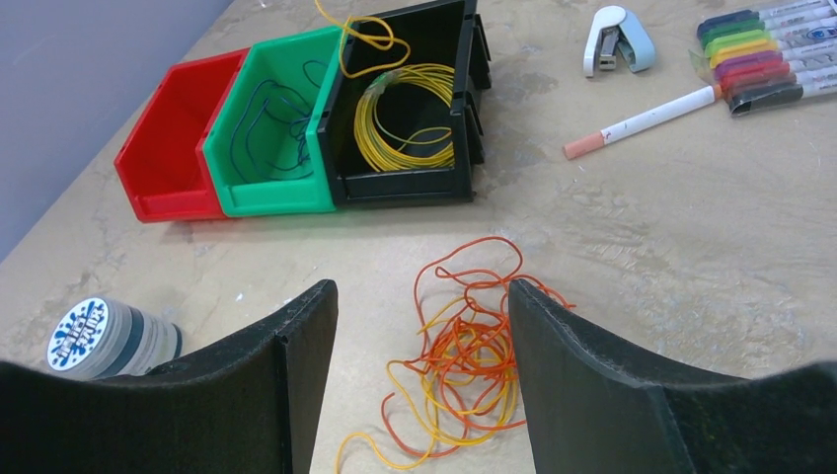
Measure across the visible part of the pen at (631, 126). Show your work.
Actual size ≈ 12.5 cm
Edges: (564, 154), (720, 90)
Size in pixels = sqrt((720 - 564)^2 + (154 - 90)^2) = 169 px
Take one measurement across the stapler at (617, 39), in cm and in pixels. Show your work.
Actual size ≈ 4.8 cm
Edges: (588, 42), (649, 36)
Size in pixels = sqrt((649 - 588)^2 + (42 - 36)^2) = 61 px
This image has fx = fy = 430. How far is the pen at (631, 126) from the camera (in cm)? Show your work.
Distance from the camera = focal length * actual size / size in pixels = 430 * 12.5 / 169 = 31.8 cm
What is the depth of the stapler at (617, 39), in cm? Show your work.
Distance from the camera = focal length * actual size / size in pixels = 430 * 4.8 / 61 = 33.8 cm
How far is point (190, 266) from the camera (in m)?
0.433
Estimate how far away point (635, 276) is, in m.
0.285
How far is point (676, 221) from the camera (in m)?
0.293
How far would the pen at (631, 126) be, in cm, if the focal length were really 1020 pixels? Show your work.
Distance from the camera = focal length * actual size / size in pixels = 1020 * 12.5 / 169 = 75.4 cm
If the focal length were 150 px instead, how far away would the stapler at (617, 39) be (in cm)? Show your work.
Distance from the camera = focal length * actual size / size in pixels = 150 * 4.8 / 61 = 11.8 cm
